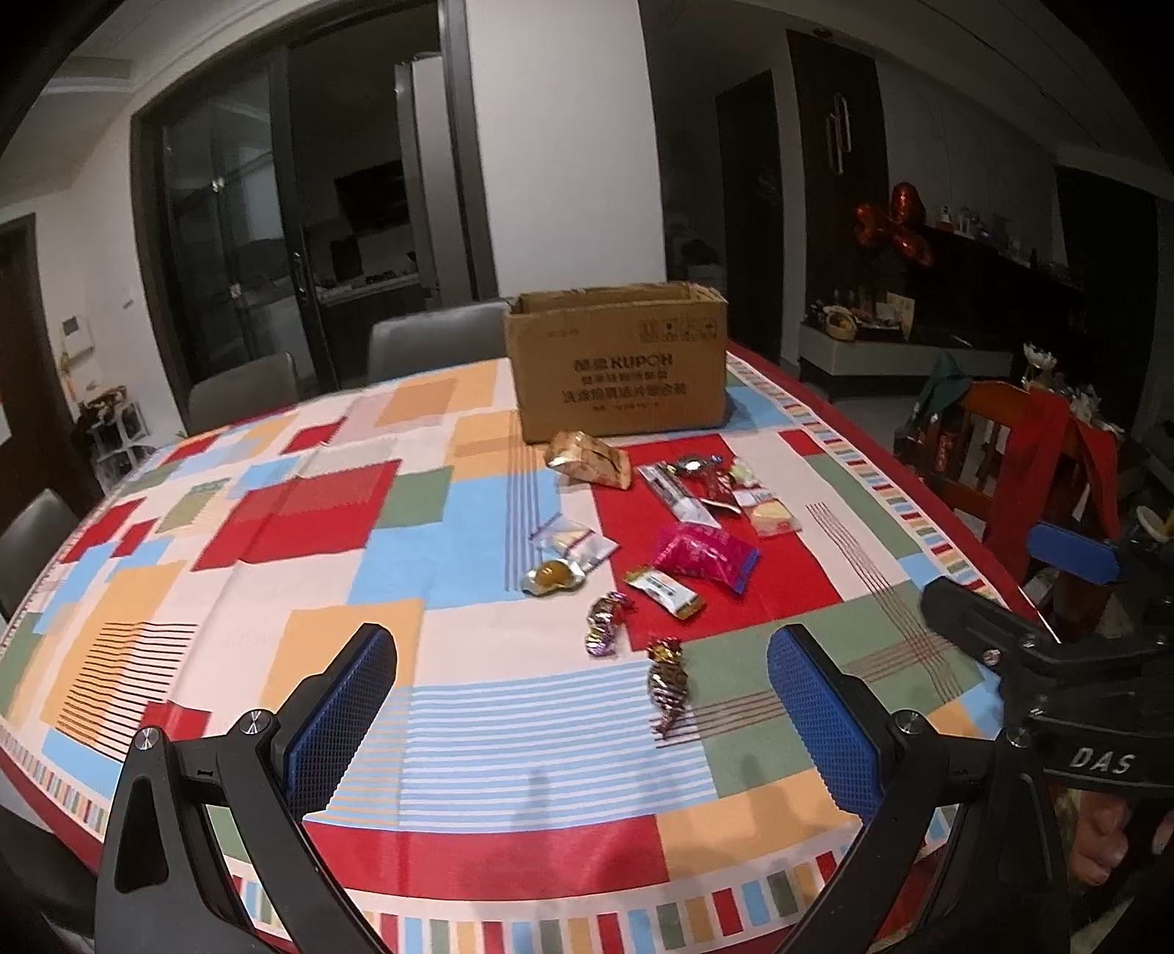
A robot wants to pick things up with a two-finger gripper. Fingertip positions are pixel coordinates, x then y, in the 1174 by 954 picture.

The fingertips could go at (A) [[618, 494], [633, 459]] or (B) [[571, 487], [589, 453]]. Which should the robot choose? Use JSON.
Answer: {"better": "B", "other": "misses"}

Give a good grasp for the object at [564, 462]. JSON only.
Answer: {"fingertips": [[542, 467], [626, 464]]}

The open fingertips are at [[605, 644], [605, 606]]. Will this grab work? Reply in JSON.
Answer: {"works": false, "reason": "finger_hits_object"}

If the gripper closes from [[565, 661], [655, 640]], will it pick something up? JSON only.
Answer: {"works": false, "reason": "slips"}

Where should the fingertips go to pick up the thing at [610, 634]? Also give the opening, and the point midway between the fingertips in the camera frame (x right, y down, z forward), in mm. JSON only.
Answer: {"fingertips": [[575, 623], [632, 638]], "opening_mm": 40, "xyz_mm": [14, 85, 285]}

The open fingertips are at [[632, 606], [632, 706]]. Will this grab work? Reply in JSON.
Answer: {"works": false, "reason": "slips"}

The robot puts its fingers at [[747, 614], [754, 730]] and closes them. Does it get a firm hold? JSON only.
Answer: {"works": false, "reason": "misses"}

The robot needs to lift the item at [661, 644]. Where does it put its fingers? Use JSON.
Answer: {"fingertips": [[628, 682], [702, 680]]}

